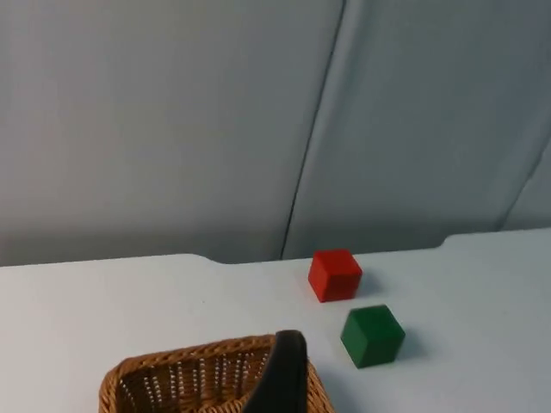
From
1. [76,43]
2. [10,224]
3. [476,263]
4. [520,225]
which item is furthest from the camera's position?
[520,225]

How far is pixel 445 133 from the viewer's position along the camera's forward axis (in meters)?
0.77

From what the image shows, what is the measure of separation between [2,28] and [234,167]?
31.0 centimetres

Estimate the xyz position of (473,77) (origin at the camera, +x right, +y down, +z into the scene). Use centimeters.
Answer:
(26.6, -18.8, 72.6)

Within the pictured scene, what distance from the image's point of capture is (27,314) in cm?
60.8

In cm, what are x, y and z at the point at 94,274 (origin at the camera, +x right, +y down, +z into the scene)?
(-23.5, 7.5, 67.8)

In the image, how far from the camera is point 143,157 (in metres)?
0.68

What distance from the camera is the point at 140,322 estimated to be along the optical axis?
0.62 meters

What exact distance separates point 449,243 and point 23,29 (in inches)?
26.17

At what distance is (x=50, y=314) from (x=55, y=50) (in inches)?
11.62

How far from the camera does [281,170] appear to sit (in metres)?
0.74

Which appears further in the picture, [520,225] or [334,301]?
[520,225]

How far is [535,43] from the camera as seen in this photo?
0.72 m

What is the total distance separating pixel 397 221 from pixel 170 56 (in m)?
0.45

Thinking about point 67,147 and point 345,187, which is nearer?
point 67,147

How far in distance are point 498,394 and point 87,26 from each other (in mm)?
610

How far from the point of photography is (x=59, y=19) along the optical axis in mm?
552

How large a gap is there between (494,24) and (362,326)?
42.3 cm

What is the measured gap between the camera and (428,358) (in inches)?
25.22

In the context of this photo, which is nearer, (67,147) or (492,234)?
(67,147)

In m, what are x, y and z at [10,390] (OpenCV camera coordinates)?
(-0.265, 0.173, 0.527)

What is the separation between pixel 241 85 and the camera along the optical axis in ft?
2.13

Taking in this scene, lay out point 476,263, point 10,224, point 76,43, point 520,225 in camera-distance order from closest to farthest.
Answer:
point 76,43 < point 10,224 < point 476,263 < point 520,225
